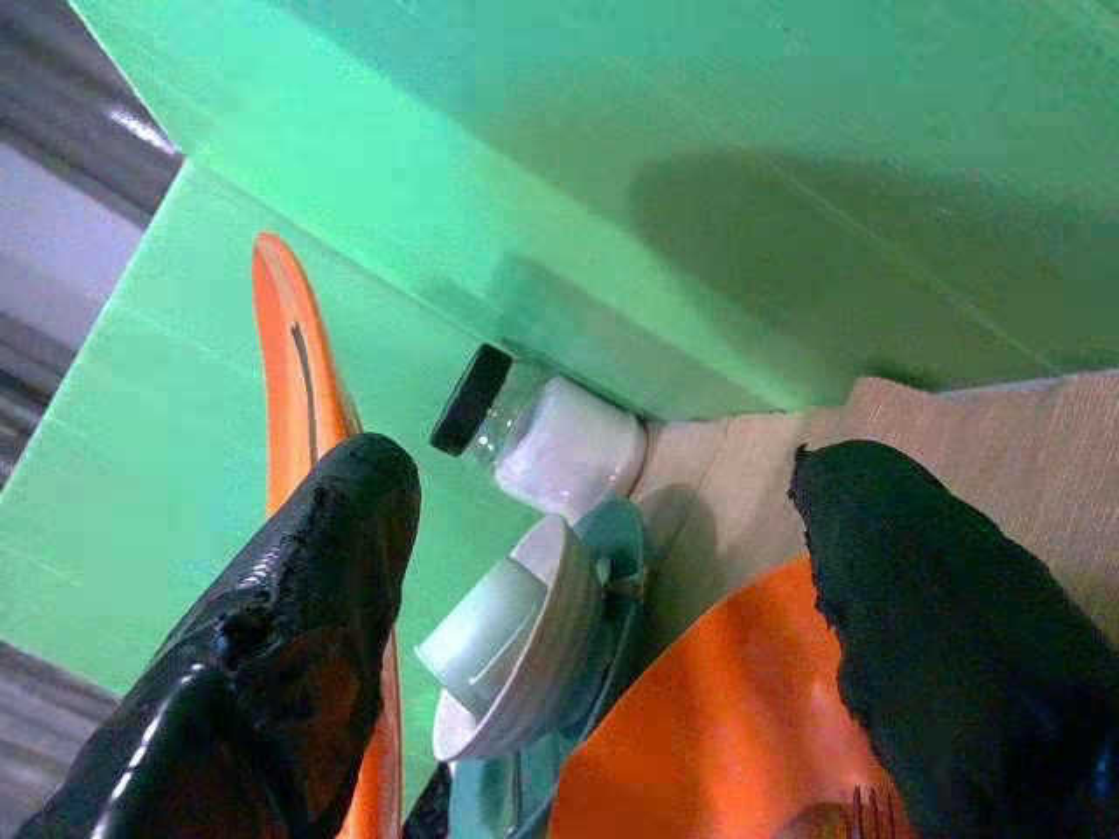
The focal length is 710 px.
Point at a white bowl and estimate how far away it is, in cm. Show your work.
Position in the image: (534, 700)
Edge pixels: (477, 757), (581, 551)
Apparent span = √((581 − 477)² + (757 − 551)²) = 231 px
True span ≈ 12.6 cm
Distance = focal length × true span / apparent span = 710 × 12.6 / 231 = 38.7 cm
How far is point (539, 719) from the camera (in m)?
0.383
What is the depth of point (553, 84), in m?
0.213
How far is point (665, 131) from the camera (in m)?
0.207
